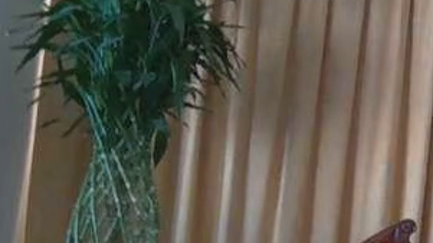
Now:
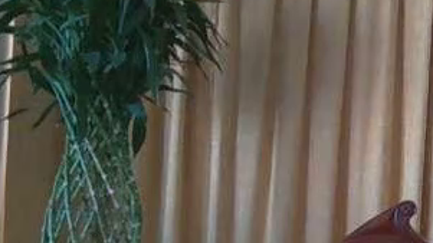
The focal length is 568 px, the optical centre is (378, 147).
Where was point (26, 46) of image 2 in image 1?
[62, 62]
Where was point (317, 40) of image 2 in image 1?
[329, 64]
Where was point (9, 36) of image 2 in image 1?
[45, 52]
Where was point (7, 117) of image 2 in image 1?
[37, 126]
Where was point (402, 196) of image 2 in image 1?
[403, 214]
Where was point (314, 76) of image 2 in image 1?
[325, 98]
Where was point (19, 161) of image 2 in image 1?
[43, 167]
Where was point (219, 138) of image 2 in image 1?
[232, 153]
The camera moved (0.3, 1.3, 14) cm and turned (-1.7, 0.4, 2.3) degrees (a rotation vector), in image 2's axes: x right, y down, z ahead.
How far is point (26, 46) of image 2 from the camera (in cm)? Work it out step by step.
In image 1: (62, 62)
Lens distortion: small
Corrected for the turn = (62, 62) rotated by (1.7, -0.4, -2.3) degrees = (52, 57)
Disparity in x = 52 - 26 = 26 px
Pixels from centre = 52 - 378 = -326 px
Depth = (focal length · move right - pixels from centre · move ahead) / disparity = (568 · 0.3 - (-326) · 14) / 26 = (170.4 - (-4564)) / 26 = 4734.4 / 26 = 182.1 cm
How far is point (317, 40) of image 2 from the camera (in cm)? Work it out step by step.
In image 1: (329, 64)
Lens distortion: small
Corrected for the turn = (329, 64) rotated by (1.7, -0.4, -2.3) degrees = (321, 49)
Disparity in y = 49 - 40 = 9 px, too small to triangulate
Estimated depth ≈ 249.6 cm
